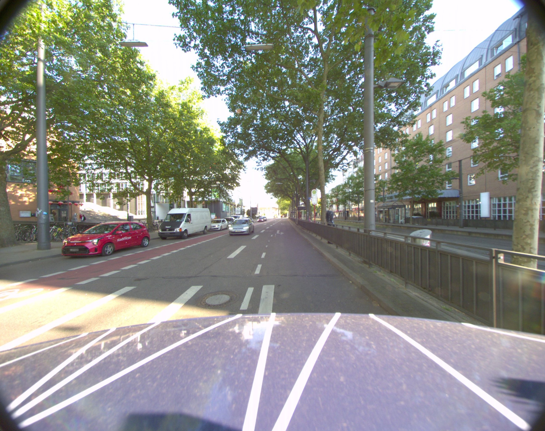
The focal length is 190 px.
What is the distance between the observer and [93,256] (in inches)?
308

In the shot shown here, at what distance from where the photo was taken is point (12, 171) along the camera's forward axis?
33.8 ft

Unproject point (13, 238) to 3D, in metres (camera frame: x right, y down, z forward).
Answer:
(-14.58, 1.20, 10.73)

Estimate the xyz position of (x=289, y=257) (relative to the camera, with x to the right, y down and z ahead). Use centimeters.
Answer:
(63, 159, 760)

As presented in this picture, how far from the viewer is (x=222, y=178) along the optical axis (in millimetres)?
29098

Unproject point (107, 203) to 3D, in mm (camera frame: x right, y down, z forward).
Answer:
(-53585, -4583, 61947)

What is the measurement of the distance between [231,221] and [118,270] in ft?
73.7

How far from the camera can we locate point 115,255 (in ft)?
29.9

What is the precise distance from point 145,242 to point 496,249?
699 inches

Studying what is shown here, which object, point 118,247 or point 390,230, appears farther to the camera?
point 390,230

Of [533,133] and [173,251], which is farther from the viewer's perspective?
[173,251]

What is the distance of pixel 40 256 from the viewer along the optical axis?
861cm

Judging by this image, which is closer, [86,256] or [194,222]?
[86,256]

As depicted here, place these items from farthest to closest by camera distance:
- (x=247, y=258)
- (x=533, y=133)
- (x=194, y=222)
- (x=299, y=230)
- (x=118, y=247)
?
(x=299, y=230)
(x=194, y=222)
(x=118, y=247)
(x=247, y=258)
(x=533, y=133)

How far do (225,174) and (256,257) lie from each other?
26.7 metres

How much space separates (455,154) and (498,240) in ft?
94.2

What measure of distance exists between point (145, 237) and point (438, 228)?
23275mm

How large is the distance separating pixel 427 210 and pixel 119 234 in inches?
1909

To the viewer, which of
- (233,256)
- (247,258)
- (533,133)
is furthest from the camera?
(233,256)

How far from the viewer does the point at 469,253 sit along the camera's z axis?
808 cm

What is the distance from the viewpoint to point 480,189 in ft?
92.0

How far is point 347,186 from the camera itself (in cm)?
4814

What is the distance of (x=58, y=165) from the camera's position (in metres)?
12.3
